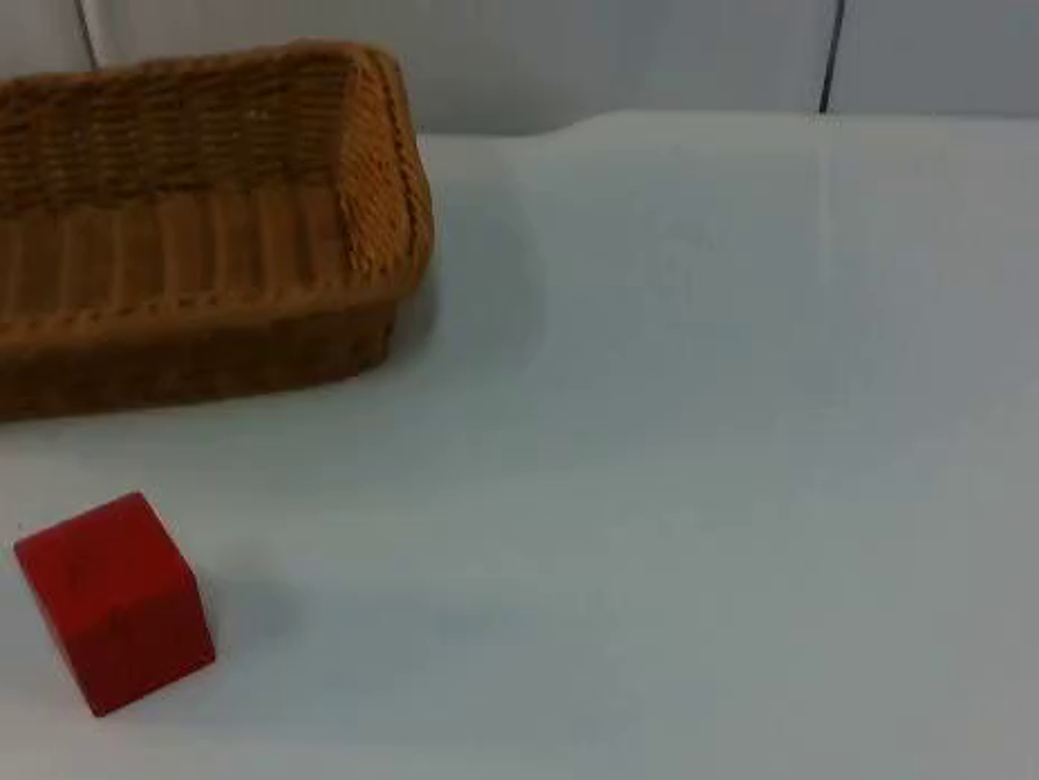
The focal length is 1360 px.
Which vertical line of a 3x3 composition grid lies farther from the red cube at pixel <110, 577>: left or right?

right

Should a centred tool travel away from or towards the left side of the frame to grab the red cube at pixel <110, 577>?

towards

